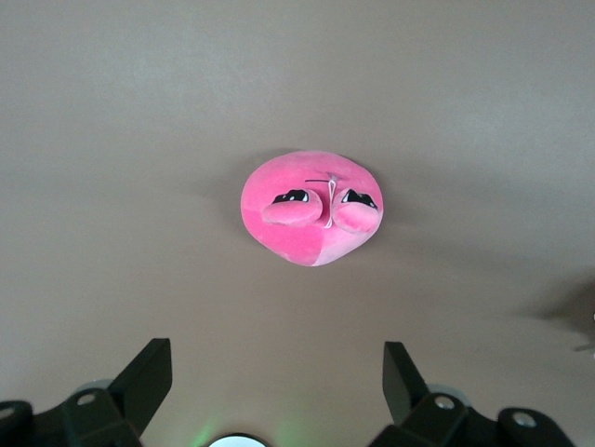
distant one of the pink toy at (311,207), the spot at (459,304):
The spot at (459,304).
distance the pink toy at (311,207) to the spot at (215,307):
32.3 centimeters.
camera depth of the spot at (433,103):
49.3 centimeters.
